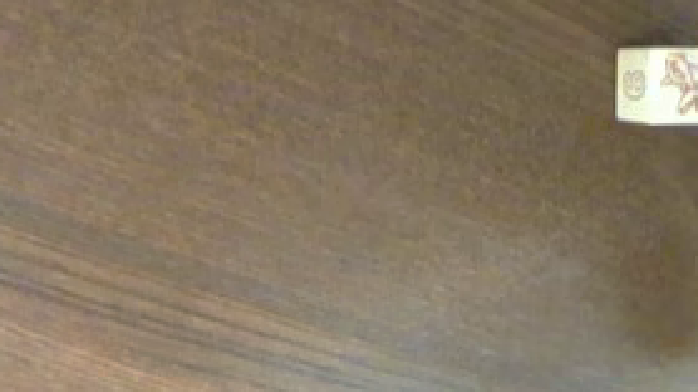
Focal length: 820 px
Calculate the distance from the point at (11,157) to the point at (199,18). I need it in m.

~0.091 m.

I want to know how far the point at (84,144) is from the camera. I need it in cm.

~31.9 cm.

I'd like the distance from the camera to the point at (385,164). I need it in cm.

~34.0 cm.

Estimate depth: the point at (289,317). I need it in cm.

~34.3 cm.

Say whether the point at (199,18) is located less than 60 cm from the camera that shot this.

Yes.

